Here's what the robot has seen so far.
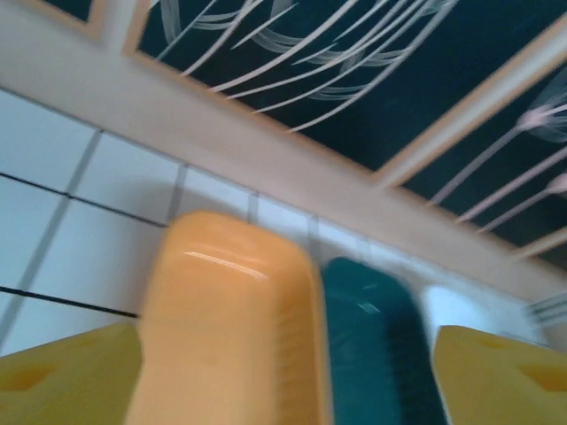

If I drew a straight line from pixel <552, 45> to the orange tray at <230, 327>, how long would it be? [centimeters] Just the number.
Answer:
40.7
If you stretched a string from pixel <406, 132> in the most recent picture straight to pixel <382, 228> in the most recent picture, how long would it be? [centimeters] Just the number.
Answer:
18.5
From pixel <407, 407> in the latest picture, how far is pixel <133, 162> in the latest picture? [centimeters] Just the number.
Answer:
41.6
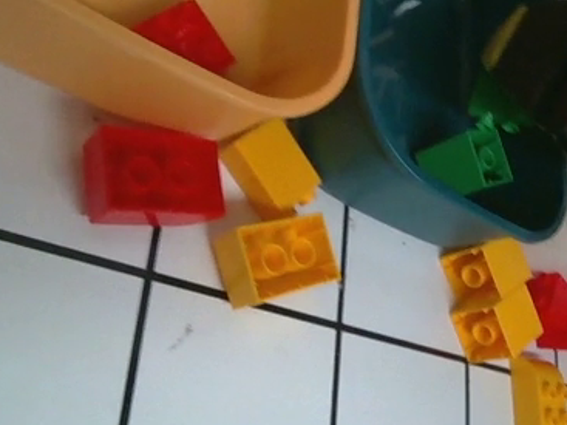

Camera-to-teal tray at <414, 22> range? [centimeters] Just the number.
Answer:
40.1
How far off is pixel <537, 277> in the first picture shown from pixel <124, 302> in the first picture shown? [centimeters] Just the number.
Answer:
75.4
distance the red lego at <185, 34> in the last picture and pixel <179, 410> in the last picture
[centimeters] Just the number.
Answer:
15.2
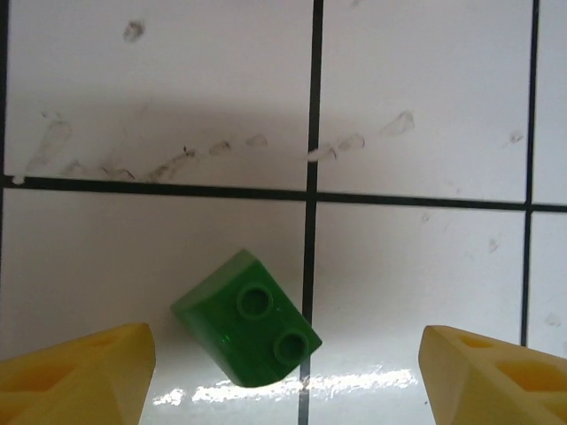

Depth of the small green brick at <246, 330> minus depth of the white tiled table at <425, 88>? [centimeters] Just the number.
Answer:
-4.6
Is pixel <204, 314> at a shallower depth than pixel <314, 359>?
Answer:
yes
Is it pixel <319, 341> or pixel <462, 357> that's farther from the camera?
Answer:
pixel <319, 341>
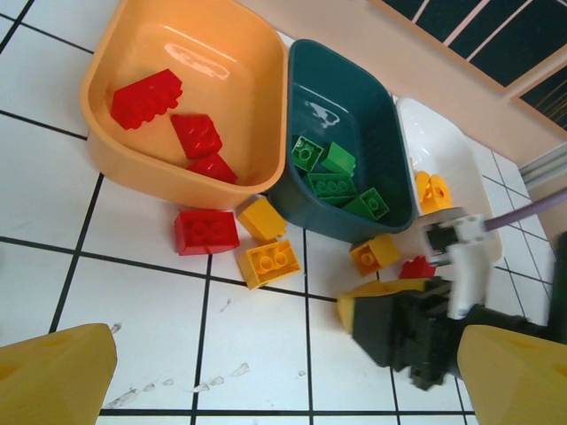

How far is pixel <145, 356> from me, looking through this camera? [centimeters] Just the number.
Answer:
24.4
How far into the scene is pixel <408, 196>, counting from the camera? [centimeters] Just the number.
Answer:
39.0
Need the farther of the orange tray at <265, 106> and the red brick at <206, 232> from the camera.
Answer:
orange tray
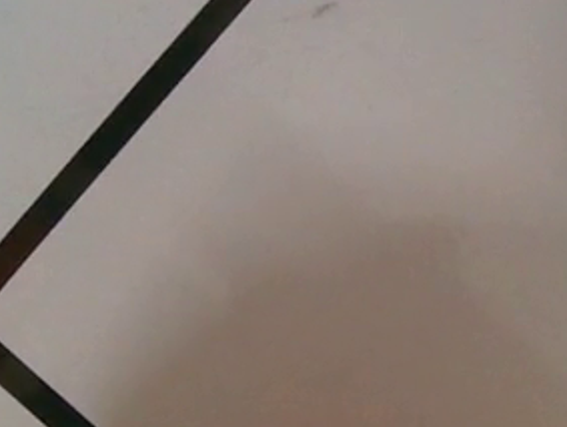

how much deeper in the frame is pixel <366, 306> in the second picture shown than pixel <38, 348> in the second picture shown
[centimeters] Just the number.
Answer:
9.8
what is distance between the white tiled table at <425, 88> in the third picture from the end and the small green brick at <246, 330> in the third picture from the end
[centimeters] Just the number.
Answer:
11.4
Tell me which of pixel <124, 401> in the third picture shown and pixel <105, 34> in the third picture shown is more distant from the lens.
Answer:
pixel <105, 34> in the third picture shown
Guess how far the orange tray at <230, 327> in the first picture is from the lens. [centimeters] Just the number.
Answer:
34.8
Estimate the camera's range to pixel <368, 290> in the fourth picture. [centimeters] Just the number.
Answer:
32.5
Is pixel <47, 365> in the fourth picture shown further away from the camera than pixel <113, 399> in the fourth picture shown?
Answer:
no
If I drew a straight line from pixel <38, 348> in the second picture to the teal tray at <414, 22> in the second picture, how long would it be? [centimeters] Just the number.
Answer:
30.6
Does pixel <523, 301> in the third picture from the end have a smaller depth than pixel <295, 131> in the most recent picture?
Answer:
no
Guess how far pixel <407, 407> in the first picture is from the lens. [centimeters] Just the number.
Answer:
39.7
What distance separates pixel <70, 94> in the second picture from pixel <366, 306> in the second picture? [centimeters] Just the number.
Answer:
16.8
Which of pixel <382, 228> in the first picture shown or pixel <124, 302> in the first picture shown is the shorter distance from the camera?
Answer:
pixel <124, 302> in the first picture shown
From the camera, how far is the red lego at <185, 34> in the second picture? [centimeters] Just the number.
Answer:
26.2
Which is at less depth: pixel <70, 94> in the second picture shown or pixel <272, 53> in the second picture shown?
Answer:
pixel <70, 94> in the second picture shown
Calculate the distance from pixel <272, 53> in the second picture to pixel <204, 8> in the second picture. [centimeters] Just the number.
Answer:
4.0
